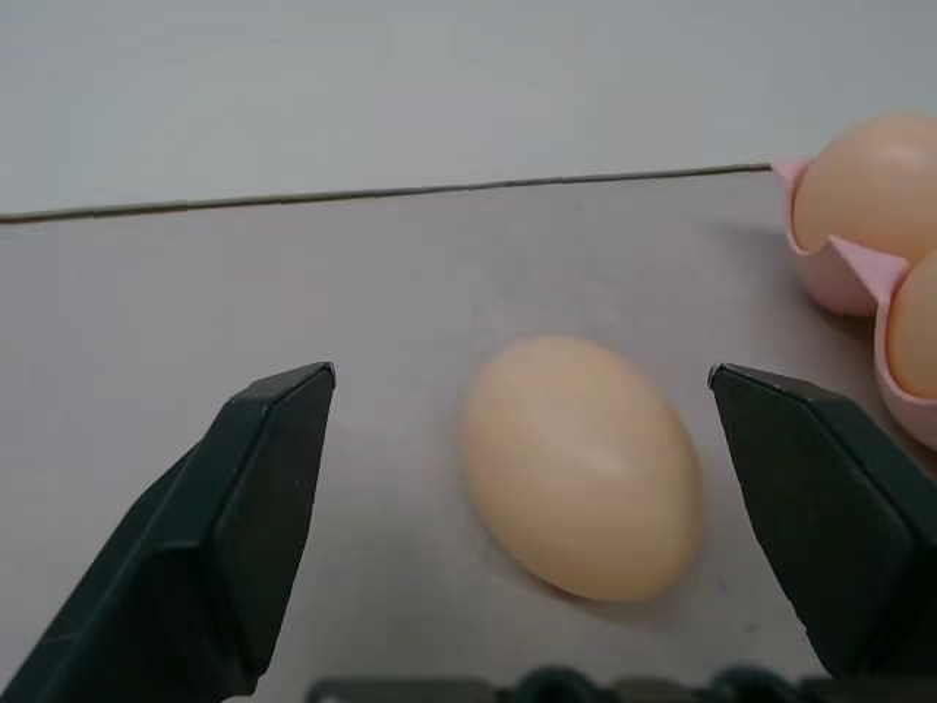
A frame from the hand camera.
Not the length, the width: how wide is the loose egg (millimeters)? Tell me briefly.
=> 37 millimetres or so.
